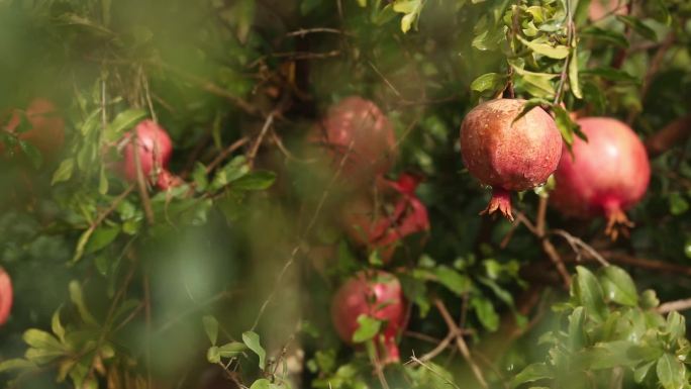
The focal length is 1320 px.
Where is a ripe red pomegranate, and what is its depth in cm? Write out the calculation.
Location: (509, 149)
Endpoints: (504, 99), (512, 219)
Apparent size = √((512 - 504)² + (219 - 99)²) = 120 px
Physical size ≈ 8.8 cm
Depth = focal length × physical size / apparent size = 1320 × 8.8 / 120 = 96.8 cm
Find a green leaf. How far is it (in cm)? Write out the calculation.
Location: (589, 294)
Endpoints: (577, 266), (601, 321)
Apparent size = √((601 - 577)² + (321 - 266)²) = 60 px
Physical size ≈ 5.3 cm
Depth = focal length × physical size / apparent size = 1320 × 5.3 / 60 = 116.6 cm
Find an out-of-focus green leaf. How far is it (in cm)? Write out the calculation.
Location: (618, 286)
Endpoints: (602, 268), (635, 305)
Apparent size = √((635 - 602)² + (305 - 268)²) = 50 px
Physical size ≈ 4.6 cm
Depth = focal length × physical size / apparent size = 1320 × 4.6 / 50 = 121.4 cm
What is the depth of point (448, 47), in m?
1.311
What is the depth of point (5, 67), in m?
1.175
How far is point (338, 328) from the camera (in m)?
1.324
